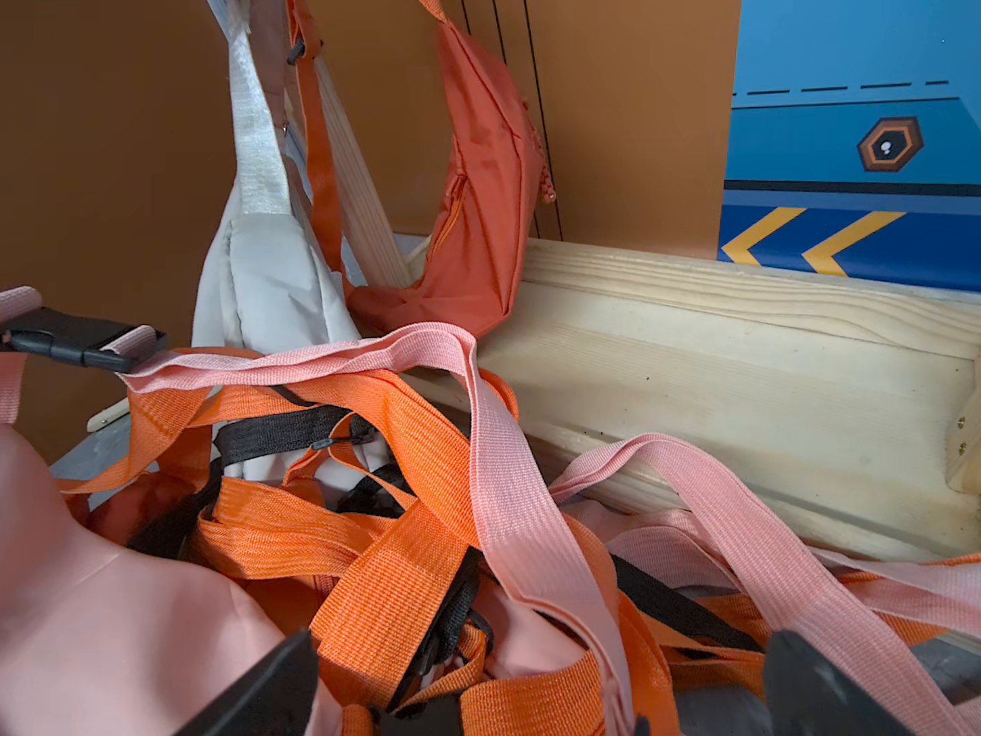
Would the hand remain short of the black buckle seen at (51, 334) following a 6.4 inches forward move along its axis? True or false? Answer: False.
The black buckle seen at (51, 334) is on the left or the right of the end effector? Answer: Left.
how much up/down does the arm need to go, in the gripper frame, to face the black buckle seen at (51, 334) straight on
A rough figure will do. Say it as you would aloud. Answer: Up by one inch.
